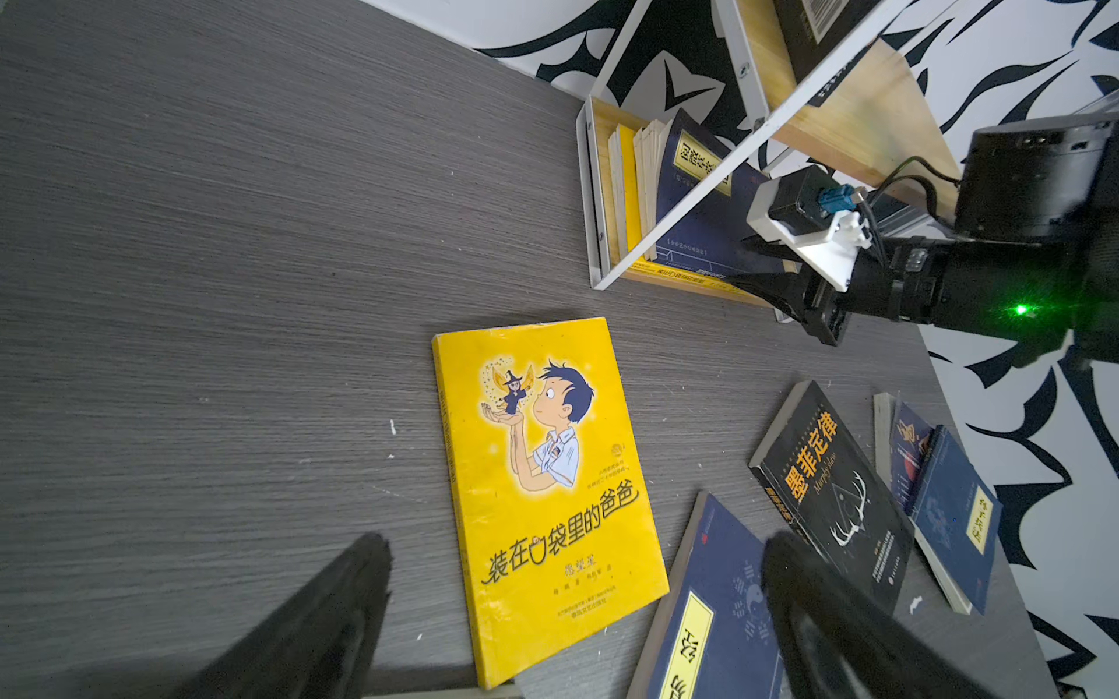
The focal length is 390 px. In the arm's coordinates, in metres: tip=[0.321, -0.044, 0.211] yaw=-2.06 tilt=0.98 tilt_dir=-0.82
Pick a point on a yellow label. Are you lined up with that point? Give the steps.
Yellow label: at (682, 671)
Where the gripper would land if it went straight down: (437, 543)
Gap right in the picture ≈ 0.188 m
Gap up in the picture ≈ -0.085 m
Picture right, in the arm's axes = (cos(yaw), sin(yaw)) = (cos(-2.06), sin(-2.06)) = (-0.470, -0.883)
Picture up, in the arm's axes = (-sin(yaw), cos(yaw)) = (0.883, -0.470)
Move = gap right × picture right + gap up × picture up = 0.188 × (-0.470, -0.883) + (-0.085) × (0.883, -0.470) = (-0.163, -0.126) m
Target = tip + move = (0.321, -0.044) + (-0.163, -0.126) = (0.158, -0.170) m
Distance to move = √((-0.163)² + (-0.126)²) = 0.206 m
Lined up (within 0.02 m)? 0.206 ≥ 0.02, so no
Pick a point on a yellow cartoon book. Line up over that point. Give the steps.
Yellow cartoon book: at (553, 513)
Where the gripper would land if it went straight down: (437, 543)
Gap right in the picture ≈ 0.077 m
Gap up in the picture ≈ 0.016 m
Picture right, in the arm's axes = (cos(yaw), sin(yaw)) = (cos(-2.06), sin(-2.06)) = (-0.470, -0.883)
Picture up, in the arm's axes = (-sin(yaw), cos(yaw)) = (0.883, -0.470)
Move = gap right × picture right + gap up × picture up = 0.077 × (-0.470, -0.883) + 0.016 × (0.883, -0.470) = (-0.022, -0.076) m
Target = tip + move = (0.321, -0.044) + (-0.022, -0.076) = (0.299, -0.120) m
Distance to move = √((-0.022)² + (-0.076)²) = 0.079 m
Lined up before moving (within 0.02 m)? 0.079 ≥ 0.02, so no
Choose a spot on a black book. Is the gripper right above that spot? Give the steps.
Black book: at (825, 489)
Where the gripper would land if it went straight down: (437, 543)
Gap right in the picture ≈ 0.399 m
Gap up in the picture ≈ 0.042 m
Picture right, in the arm's axes = (cos(yaw), sin(yaw)) = (cos(-2.06), sin(-2.06)) = (-0.470, -0.883)
Picture up, in the arm's axes = (-sin(yaw), cos(yaw)) = (0.883, -0.470)
Move = gap right × picture right + gap up × picture up = 0.399 × (-0.470, -0.883) + 0.042 × (0.883, -0.470) = (-0.150, -0.372) m
Target = tip + move = (0.321, -0.044) + (-0.150, -0.372) = (0.171, -0.416) m
Distance to move = √((-0.150)² + (-0.372)²) = 0.401 m
Lined up (within 0.02 m)? 0.401 ≥ 0.02, so no
